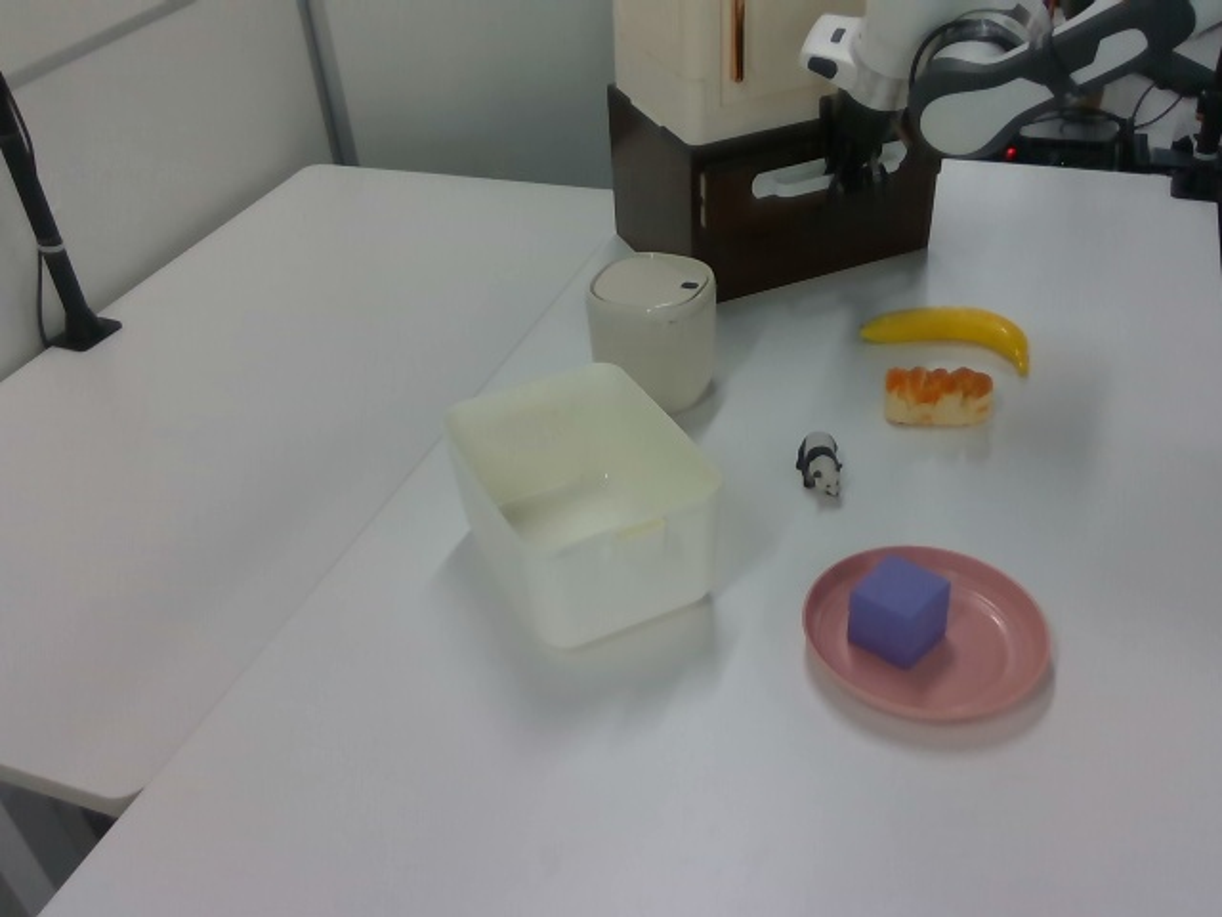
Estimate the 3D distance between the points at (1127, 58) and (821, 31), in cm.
33.9
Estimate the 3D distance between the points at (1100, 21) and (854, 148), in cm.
36.4
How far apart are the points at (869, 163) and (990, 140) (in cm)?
22.7
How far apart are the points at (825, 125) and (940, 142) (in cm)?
27.4
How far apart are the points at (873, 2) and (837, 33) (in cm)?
8.5
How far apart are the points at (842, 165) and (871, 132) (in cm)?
7.5
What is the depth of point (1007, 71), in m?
1.023
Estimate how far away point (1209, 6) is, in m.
0.936
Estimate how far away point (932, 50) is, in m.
1.149
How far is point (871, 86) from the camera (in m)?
1.190
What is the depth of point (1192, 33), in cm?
95.1
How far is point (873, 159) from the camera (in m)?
1.290
